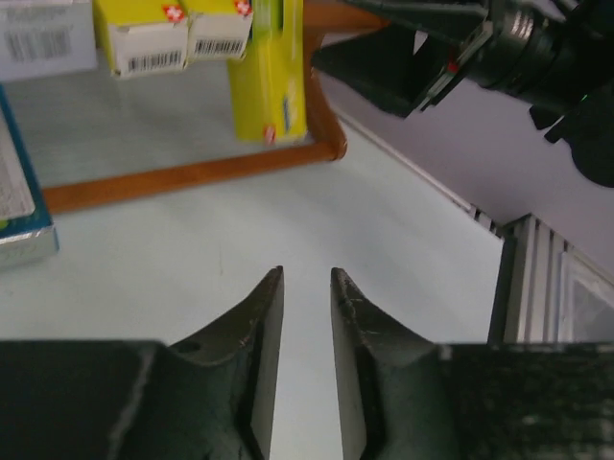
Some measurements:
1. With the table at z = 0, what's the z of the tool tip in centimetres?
approximately 19.6 cm
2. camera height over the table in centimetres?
approximately 32.8 cm
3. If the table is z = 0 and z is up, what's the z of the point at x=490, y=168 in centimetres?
approximately 2.1 cm
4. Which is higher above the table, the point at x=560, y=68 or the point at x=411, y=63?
the point at x=560, y=68
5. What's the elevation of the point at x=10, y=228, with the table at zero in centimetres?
approximately 6.5 cm
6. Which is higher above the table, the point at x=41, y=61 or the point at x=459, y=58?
the point at x=459, y=58
